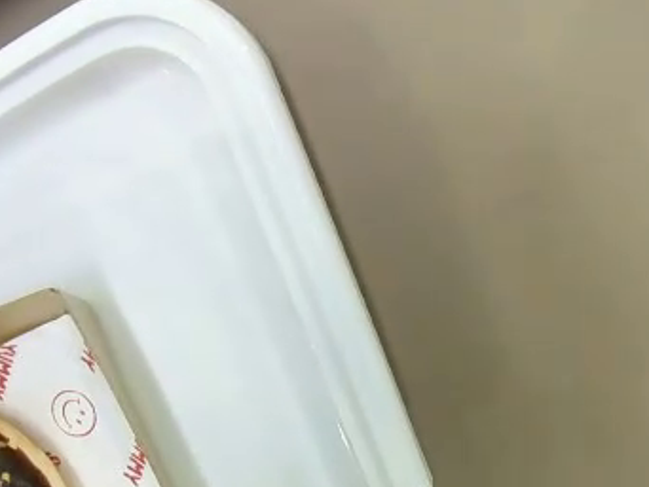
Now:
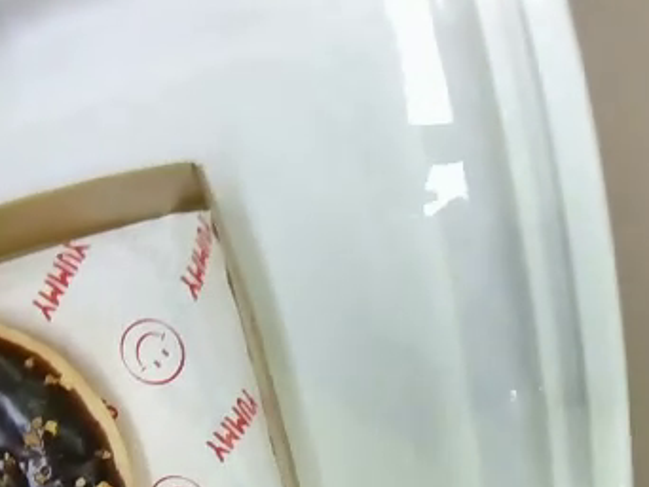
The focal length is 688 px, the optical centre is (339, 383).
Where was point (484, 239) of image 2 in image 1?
[278, 299]
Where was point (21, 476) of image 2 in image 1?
out of view
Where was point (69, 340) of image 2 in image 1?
[17, 412]
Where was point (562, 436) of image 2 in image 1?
[359, 438]
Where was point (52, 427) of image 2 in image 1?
[6, 477]
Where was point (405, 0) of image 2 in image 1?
[187, 134]
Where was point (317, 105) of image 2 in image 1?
[144, 222]
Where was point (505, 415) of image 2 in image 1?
[327, 426]
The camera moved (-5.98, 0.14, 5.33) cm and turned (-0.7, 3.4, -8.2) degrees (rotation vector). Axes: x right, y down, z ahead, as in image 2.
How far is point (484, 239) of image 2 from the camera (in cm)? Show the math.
Match in image 1: (278, 299)
Lens distortion: small
Corrected for the turn = (278, 299) rotated by (0.7, -3.4, 8.2) degrees = (250, 279)
Parallax in x = 250 - 484 = -234 px
Pixels from centre = 250 - 339 = -89 px
Depth = (focal length × move right - pixels from centre × move ahead) / parallax = (688 × (-5.98) - (-89) × 5.33) / (-234) = (-4114.24 - (-474.37)) / (-234) = -3639.87 / (-234) = 15.6 cm
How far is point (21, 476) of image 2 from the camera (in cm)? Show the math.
Match in image 1: out of view, so can't triangulate
Depth by eye ≈ 15.4 cm
